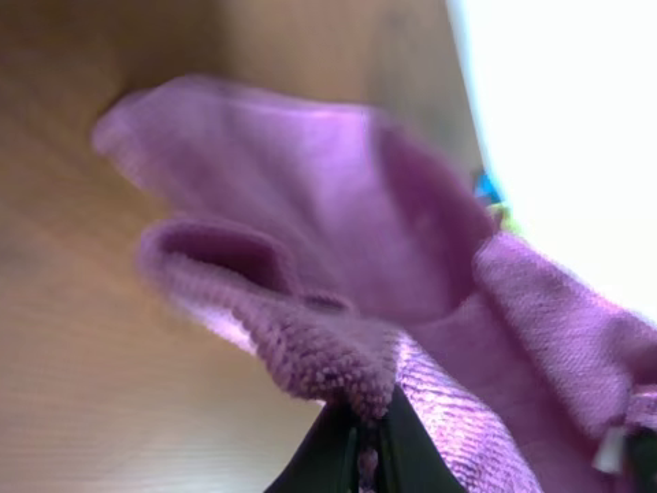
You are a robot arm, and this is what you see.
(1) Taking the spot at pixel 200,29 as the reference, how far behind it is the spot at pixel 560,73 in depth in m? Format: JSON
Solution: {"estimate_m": 0.254}
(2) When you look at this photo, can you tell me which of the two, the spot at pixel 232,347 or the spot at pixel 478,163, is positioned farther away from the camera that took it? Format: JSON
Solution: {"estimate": "spot at pixel 478,163"}
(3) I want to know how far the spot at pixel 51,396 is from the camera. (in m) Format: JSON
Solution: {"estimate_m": 0.183}
